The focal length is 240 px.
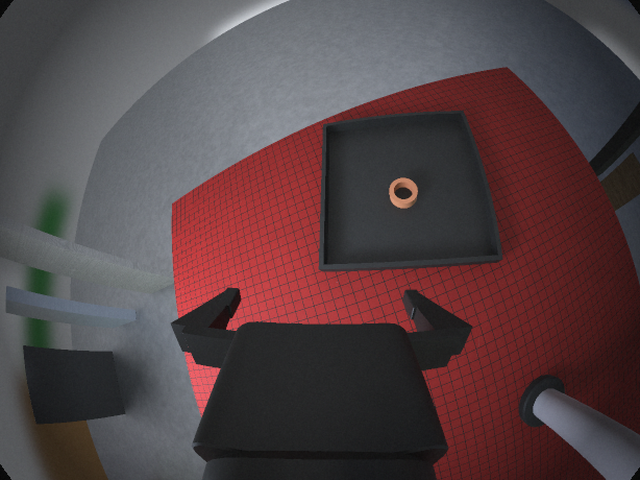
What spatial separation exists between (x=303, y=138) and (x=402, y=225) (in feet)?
0.935

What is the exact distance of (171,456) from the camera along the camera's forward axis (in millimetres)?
1142

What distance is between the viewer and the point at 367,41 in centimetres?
166.5

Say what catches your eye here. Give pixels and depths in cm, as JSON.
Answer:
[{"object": "tray", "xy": [437, 210], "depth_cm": 36.4}]

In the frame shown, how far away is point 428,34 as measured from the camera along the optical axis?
149.6 cm

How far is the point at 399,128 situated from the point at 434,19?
8.322 feet

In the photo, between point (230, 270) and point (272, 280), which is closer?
point (272, 280)

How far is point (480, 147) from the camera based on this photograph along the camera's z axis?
36.8 cm

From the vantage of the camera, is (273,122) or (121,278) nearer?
(121,278)

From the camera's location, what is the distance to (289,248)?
1.411 ft

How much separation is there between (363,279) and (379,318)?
0.068 meters

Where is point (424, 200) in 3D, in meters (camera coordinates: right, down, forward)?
(0.174, -0.065, 0.375)

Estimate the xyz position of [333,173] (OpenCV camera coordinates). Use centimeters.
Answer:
(2.4, -12.4, 44.2)

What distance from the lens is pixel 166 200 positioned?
1817 millimetres

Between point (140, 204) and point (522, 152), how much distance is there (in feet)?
9.102

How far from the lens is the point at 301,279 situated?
40.7 cm

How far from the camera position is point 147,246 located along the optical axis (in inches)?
68.85

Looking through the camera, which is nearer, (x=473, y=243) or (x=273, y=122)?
(x=473, y=243)
